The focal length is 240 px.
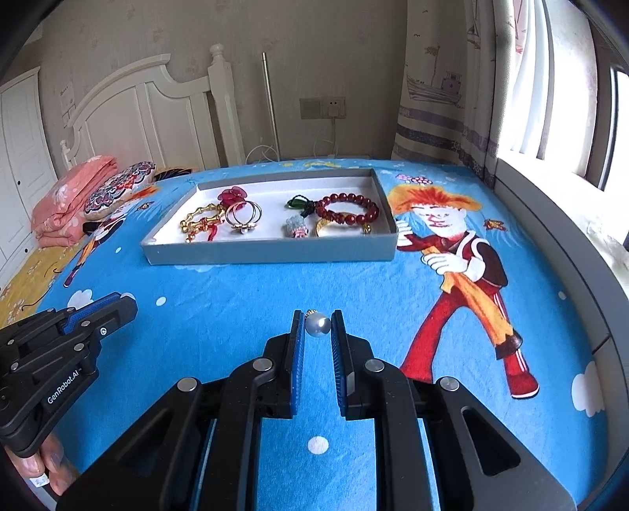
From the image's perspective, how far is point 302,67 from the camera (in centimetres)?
69.3

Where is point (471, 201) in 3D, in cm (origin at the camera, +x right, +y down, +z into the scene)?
(24.2, -9.2, 31.3)

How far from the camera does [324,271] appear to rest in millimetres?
228

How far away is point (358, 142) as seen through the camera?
871mm

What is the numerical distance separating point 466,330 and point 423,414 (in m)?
0.134

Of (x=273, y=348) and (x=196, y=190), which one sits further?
(x=196, y=190)

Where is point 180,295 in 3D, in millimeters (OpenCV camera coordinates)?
(-138, 36, 217)

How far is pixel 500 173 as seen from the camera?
0.312 m

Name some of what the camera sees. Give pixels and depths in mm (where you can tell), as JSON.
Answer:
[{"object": "dark red bead bracelet", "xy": [348, 208]}, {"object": "grey shallow box", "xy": [271, 254], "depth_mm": 231}]

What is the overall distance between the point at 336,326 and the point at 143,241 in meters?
0.264

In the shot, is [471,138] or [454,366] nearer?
[454,366]

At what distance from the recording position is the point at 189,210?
0.339 m

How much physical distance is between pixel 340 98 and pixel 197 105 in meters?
0.584

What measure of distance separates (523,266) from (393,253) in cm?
16.6

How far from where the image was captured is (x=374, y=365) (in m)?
0.074

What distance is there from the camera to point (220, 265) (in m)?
0.246

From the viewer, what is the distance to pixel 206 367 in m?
0.160

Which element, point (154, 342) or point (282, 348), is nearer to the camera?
point (282, 348)
